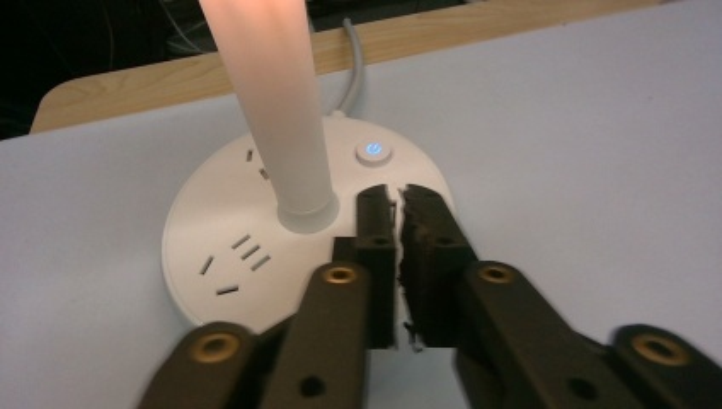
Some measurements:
**Depth estimate for the spot at pixel (169, 87), please.**
Looks like 29.1 cm.

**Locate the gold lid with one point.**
I don't see any gold lid in this image.

**At which pixel can you see the glowing power button, and how far away, in centimeters?**
(372, 152), 16.3 cm

